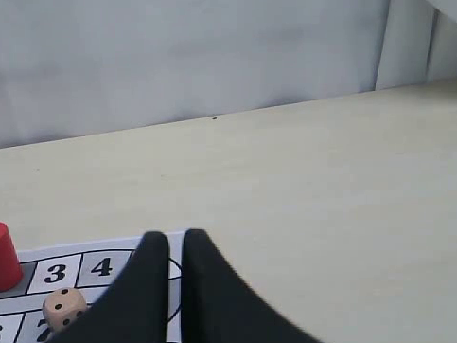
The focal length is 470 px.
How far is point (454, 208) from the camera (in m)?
0.461
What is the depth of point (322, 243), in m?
0.436
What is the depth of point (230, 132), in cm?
68.2
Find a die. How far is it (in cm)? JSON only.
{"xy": [64, 307], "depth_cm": 35.9}
